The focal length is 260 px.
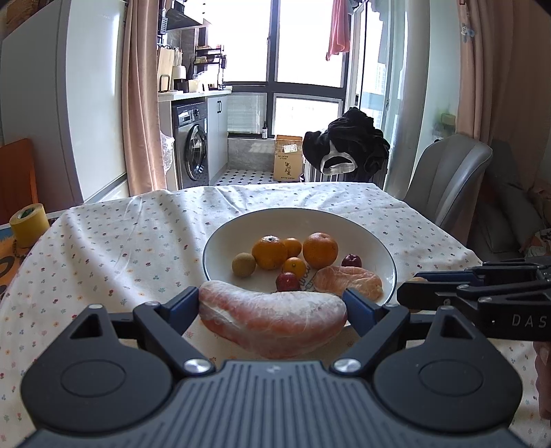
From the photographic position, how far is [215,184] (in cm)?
243.8

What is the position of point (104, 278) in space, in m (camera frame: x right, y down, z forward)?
(-0.192, 0.056, 0.244)

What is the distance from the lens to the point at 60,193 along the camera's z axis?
0.720 m

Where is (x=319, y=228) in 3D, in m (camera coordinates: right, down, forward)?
(0.063, -0.001, 0.341)

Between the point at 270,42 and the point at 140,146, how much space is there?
2.066 meters

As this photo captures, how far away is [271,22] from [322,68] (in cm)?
77.0

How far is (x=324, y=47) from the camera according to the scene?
216.3 cm

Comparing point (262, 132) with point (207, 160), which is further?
point (262, 132)

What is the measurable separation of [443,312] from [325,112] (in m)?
2.929

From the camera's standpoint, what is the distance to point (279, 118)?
272.1 centimetres

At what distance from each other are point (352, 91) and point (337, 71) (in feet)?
1.005

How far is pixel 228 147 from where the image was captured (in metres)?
2.792

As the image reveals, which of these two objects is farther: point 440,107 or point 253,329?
point 440,107

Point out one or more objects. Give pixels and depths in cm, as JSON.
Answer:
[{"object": "tablecloth", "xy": [114, 241], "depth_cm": 32.8}, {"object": "wrapped pomelo segment", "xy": [271, 318], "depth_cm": 12.6}, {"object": "plate", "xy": [220, 234], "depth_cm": 29.5}]

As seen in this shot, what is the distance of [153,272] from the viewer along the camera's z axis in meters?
0.281

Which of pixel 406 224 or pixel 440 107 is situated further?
pixel 440 107

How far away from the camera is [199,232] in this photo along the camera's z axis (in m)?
0.353

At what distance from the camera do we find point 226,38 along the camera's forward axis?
2240 millimetres
